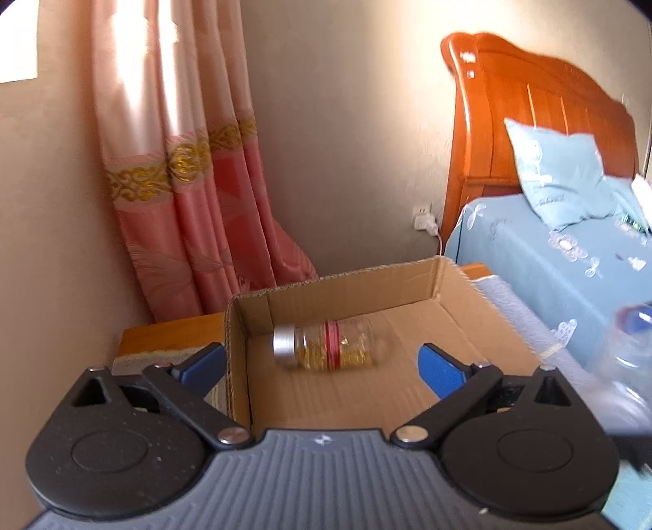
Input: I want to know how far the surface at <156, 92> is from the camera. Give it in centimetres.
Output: Maybe 28.4 cm.
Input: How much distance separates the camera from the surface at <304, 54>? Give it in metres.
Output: Close to 0.748 m.
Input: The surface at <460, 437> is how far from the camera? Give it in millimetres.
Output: 55 mm from the camera.
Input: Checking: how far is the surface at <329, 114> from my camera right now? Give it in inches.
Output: Maybe 34.6 in.
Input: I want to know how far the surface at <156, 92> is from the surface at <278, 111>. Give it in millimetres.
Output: Looks like 620 mm.
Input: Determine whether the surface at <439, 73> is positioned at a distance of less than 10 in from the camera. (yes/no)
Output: No
